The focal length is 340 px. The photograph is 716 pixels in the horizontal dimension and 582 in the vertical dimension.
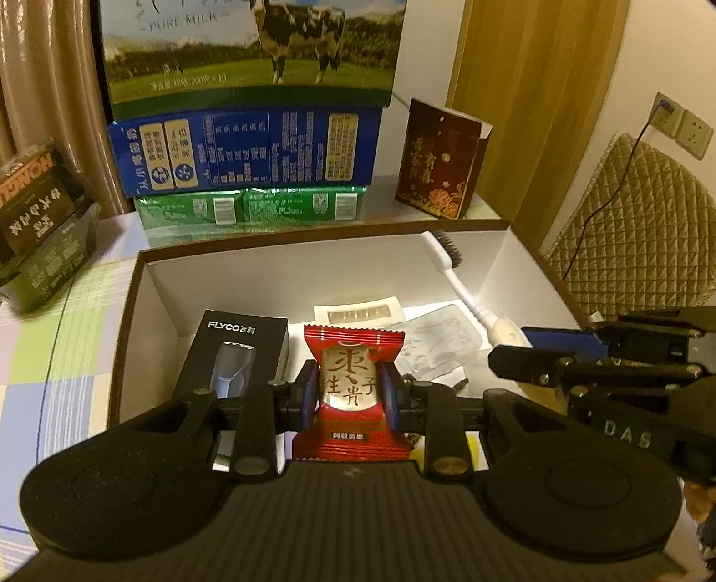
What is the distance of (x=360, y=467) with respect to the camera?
0.061 m

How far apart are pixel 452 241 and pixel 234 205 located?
229 millimetres

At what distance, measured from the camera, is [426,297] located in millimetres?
367

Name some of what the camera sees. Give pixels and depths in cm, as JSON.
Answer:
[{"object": "red candy packet", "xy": [352, 383], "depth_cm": 14.1}, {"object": "open box", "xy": [130, 315], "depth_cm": 20.1}, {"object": "black shaver carton", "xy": [236, 352], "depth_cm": 26.5}]

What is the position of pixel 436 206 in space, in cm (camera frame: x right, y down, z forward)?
(11.7, -12.5, 48.2)

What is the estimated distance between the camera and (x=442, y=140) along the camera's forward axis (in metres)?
0.402

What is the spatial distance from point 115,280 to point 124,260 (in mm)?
37

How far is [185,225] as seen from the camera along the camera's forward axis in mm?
345

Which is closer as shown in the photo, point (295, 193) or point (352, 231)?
point (352, 231)

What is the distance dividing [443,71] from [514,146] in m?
0.245

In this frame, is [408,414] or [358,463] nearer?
[358,463]

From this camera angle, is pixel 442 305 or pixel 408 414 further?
pixel 442 305

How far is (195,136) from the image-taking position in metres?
0.280

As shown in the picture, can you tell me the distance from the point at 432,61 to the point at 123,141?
517 mm

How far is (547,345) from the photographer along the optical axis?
6.67 inches

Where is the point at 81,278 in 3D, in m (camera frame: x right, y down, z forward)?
(-0.371, -0.015, 0.344)

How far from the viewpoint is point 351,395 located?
138mm

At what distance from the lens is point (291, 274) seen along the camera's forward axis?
0.293m
